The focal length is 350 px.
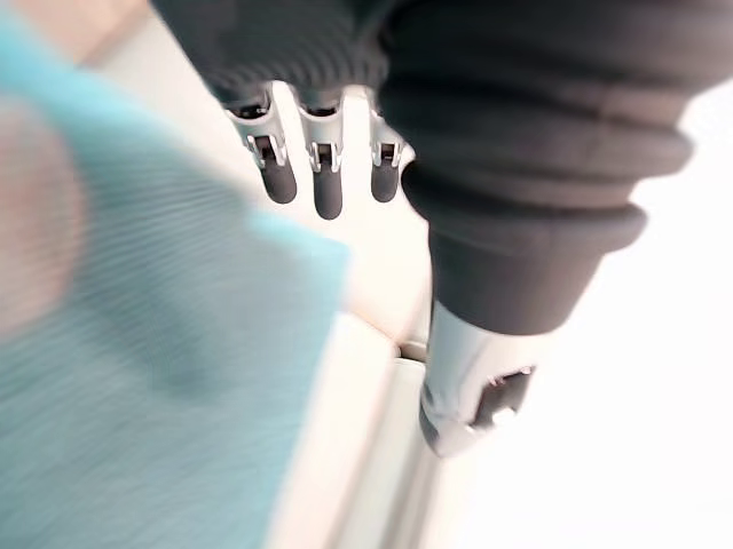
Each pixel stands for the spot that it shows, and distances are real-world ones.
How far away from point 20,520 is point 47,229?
0.097 m

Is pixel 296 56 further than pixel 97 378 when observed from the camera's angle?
No

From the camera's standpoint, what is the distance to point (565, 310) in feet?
0.231

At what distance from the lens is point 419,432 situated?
0.989ft

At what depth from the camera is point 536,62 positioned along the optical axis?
0.042 m

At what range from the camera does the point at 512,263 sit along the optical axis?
6.3 cm

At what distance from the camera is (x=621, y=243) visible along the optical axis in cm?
5.7

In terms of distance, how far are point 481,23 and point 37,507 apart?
15.3 cm

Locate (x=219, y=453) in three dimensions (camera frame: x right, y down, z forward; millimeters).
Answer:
(-55, 60, 122)

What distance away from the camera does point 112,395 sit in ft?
0.394

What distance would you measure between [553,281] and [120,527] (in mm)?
133

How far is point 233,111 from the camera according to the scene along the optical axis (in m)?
0.118

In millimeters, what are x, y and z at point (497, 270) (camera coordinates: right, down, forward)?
(23, -2, 66)

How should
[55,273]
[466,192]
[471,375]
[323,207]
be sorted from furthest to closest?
[323,207]
[55,273]
[471,375]
[466,192]

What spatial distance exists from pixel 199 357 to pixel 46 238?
0.070m

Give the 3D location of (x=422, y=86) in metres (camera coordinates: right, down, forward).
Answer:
(0.007, -0.029, 0.051)

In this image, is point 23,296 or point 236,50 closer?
point 236,50

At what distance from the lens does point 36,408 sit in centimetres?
10.8

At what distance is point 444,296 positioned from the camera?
0.081 m

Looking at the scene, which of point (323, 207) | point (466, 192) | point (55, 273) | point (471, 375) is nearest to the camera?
point (466, 192)

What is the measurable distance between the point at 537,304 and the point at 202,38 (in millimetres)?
77

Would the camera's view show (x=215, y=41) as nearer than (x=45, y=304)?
Yes

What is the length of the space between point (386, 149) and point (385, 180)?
0.055 ft
